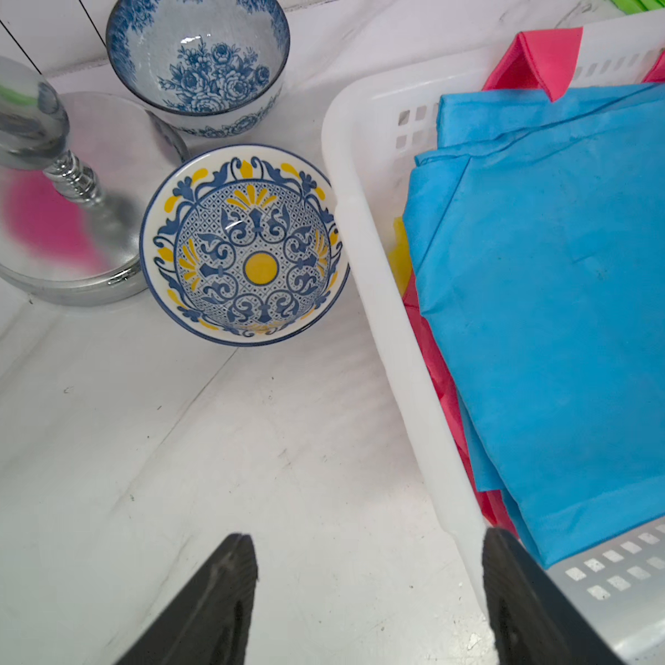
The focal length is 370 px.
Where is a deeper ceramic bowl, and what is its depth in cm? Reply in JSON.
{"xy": [200, 62], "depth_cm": 28.6}
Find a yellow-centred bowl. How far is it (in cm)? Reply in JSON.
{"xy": [247, 247], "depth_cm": 26.3}
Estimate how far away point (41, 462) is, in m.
0.228
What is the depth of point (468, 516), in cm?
14.1
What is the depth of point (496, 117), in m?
0.203
